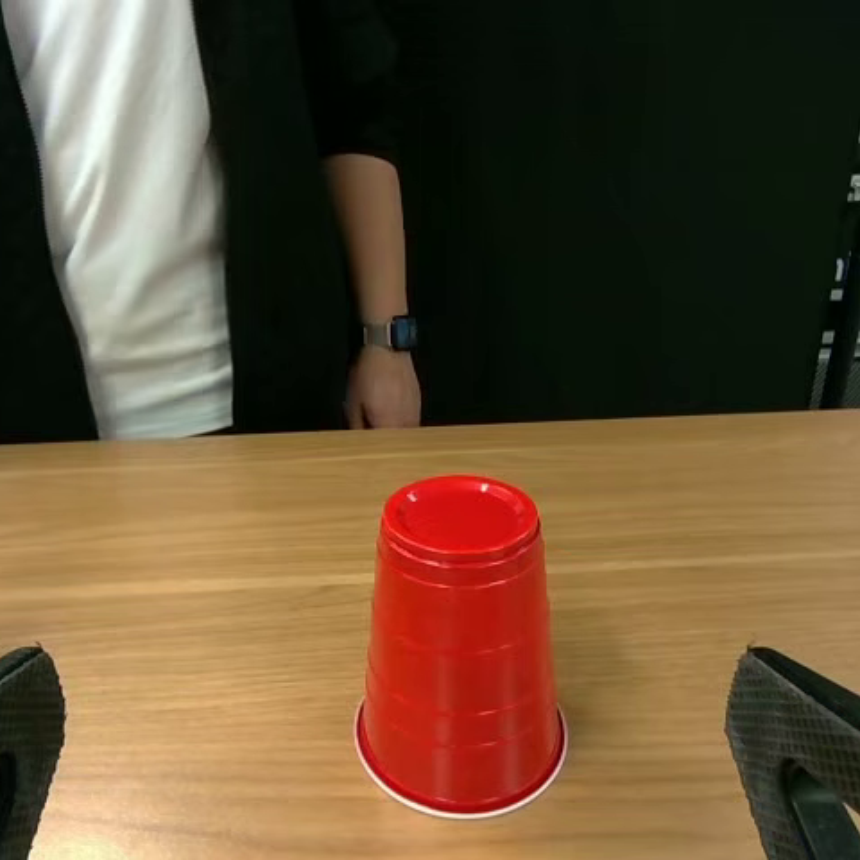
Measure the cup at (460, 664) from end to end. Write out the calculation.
Real size ≈ 13.9 cm
Edge pixels: (460, 477), (460, 817)
Size in pixels = 817 - 477 = 340 px
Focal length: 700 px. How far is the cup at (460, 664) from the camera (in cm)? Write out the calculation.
Distance from the camera = focal length × real size / size in pixels = 700 × 13.9 / 340 = 28.6 cm
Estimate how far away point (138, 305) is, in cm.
64.1
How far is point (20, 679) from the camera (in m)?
0.09
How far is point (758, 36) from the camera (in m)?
0.78
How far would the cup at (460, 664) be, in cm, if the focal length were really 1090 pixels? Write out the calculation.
Distance from the camera = focal length × real size / size in pixels = 1090 × 13.9 / 340 = 44.6 cm
